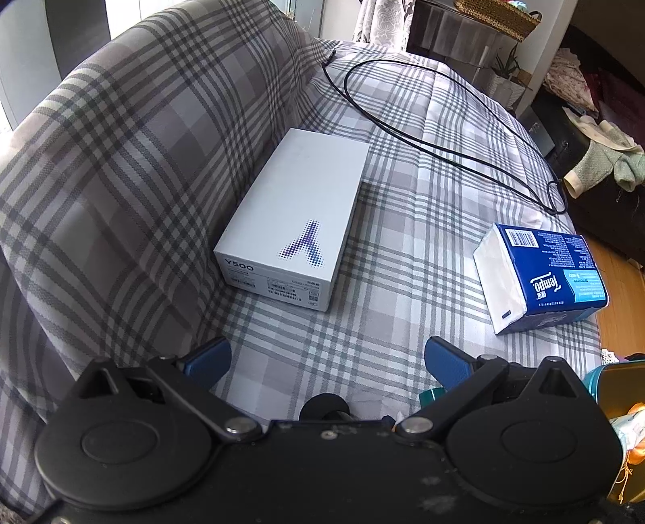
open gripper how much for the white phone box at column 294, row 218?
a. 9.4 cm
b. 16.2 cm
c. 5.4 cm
a
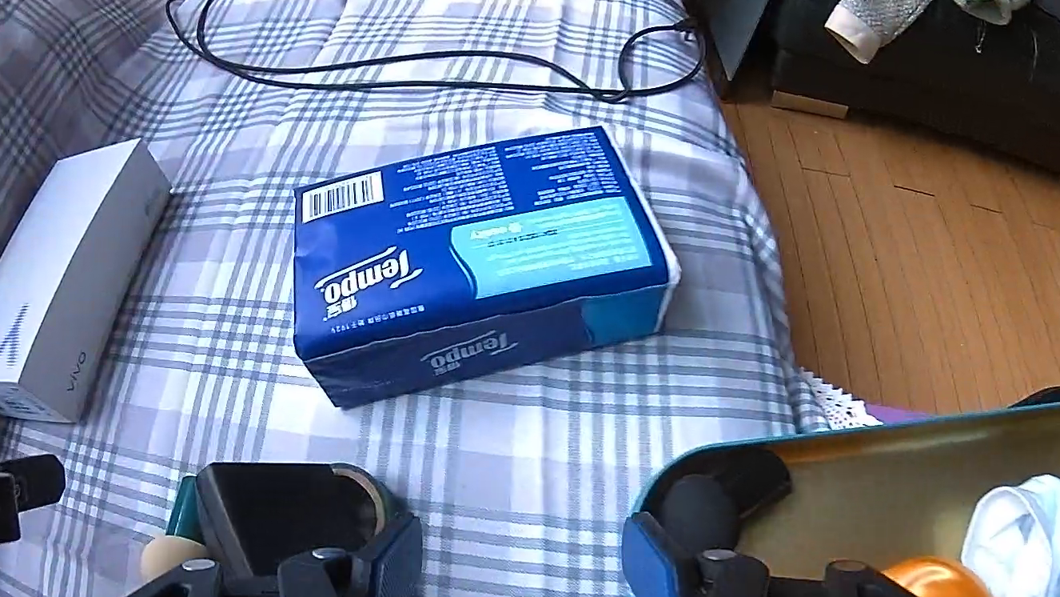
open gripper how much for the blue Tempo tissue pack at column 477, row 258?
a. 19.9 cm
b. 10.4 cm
b
